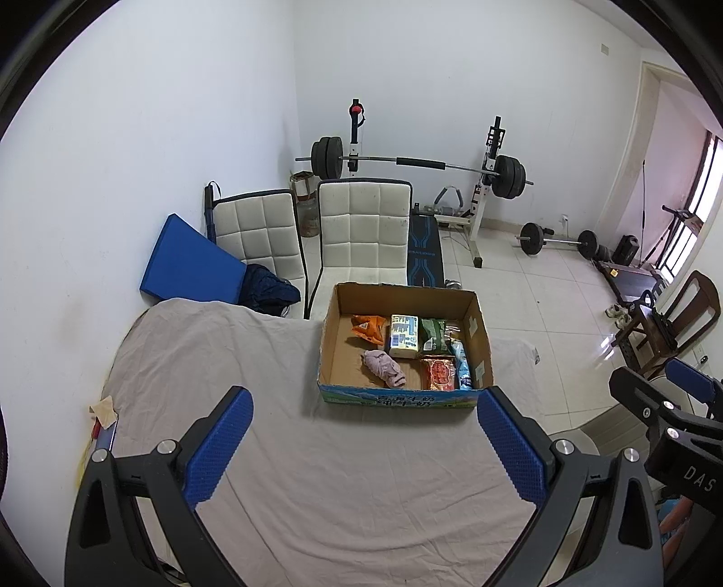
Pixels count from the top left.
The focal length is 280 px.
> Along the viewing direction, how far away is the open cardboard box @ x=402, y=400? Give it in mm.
503 mm.
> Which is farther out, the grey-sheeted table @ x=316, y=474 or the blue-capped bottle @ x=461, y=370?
The blue-capped bottle.
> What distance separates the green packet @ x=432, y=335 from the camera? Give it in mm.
600 mm.
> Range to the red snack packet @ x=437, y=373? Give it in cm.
55.8 cm.
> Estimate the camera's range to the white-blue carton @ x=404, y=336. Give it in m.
0.608 m.
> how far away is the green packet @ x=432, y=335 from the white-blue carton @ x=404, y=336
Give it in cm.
6.3 cm.
